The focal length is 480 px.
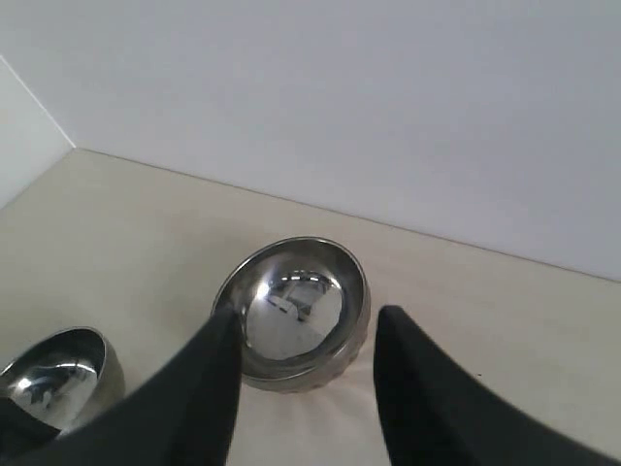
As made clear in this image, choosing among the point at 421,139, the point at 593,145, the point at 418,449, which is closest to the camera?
the point at 418,449

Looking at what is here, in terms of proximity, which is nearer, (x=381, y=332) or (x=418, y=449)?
(x=418, y=449)

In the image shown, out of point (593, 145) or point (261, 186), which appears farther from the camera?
point (261, 186)

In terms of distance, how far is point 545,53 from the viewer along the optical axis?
289mm

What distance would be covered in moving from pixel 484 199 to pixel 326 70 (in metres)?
0.172

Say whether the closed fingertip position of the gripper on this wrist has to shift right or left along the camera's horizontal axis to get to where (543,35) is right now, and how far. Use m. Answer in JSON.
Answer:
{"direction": "right", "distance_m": 0.138}

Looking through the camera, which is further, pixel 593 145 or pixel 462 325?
pixel 462 325

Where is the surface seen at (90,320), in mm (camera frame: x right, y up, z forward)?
(-252, -125, 558)

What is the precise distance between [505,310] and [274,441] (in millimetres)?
217

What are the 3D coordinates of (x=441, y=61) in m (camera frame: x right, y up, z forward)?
(0.092, 0.104, 0.332)

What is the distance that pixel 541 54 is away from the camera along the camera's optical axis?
0.956 feet

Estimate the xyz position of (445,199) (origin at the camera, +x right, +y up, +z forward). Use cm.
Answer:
(12.4, 1.2, 43.3)

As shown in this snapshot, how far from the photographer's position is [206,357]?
91 mm

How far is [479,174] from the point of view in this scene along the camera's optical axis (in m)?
0.390

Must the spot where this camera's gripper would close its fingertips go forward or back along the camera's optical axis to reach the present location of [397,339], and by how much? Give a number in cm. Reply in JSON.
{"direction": "back", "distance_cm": 2.2}

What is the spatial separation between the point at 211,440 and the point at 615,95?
0.301m

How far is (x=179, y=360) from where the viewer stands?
0.294 ft

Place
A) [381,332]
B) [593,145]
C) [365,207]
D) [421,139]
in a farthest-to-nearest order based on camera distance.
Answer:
[365,207], [421,139], [593,145], [381,332]

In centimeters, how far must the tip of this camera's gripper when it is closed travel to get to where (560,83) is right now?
26.2

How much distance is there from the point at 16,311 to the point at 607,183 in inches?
26.08

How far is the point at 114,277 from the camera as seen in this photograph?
0.602 metres

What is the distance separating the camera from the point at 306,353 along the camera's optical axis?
1.246ft

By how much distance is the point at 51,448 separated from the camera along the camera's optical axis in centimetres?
6.3

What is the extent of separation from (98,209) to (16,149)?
23.0cm

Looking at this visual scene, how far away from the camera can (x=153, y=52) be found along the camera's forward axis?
1.703ft

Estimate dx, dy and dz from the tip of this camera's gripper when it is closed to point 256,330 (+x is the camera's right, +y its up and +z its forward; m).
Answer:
(-0.044, -0.069, 0.292)

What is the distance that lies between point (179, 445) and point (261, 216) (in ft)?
1.734
